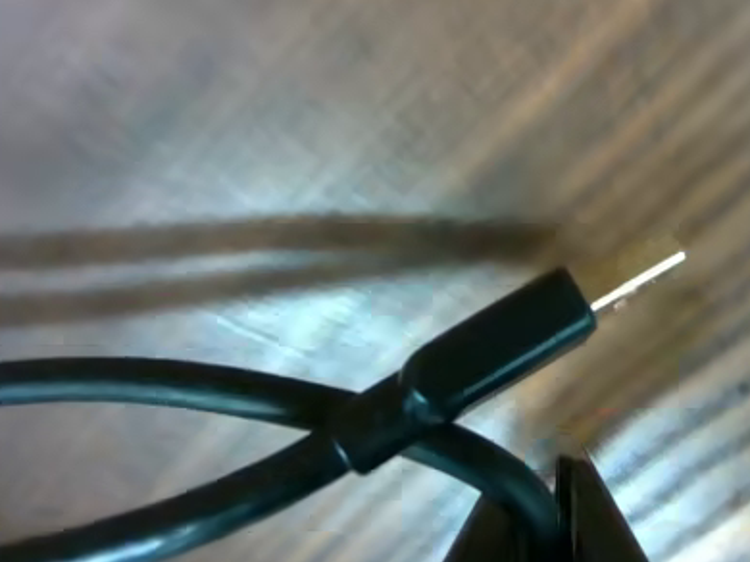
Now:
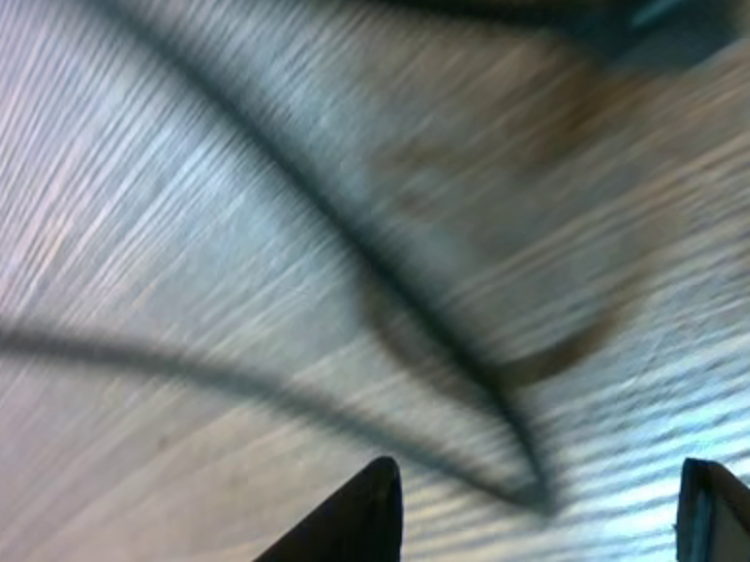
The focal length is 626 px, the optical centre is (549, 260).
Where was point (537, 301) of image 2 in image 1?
[12, 464]
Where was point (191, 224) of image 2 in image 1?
out of view
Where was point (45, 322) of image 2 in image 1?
out of view
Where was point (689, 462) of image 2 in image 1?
on the gripper
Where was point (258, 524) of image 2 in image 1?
out of view
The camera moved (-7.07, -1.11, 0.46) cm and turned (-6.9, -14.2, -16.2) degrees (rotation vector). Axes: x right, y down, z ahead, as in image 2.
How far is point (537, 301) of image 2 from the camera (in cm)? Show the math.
In image 1: (12, 464)
Lens distortion: small
Corrected for the turn = (12, 464) rotated by (6.9, 14.2, 16.2) degrees = (224, 249)
Shift in x = 224 - 537 = -313 px
Pixels from centre = 224 - 549 = -325 px
Depth = (focal length * move right - pixels from centre * move ahead) / shift = (626 * (-7.07) - (-325) * 0.46) / (-313) = (-4425.82 - (-149.5)) / (-313) = -4276.32 / (-313) = 13.7 cm
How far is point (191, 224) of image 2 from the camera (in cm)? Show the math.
In image 1: out of view, so can't triangulate
Depth ~ 17.7 cm
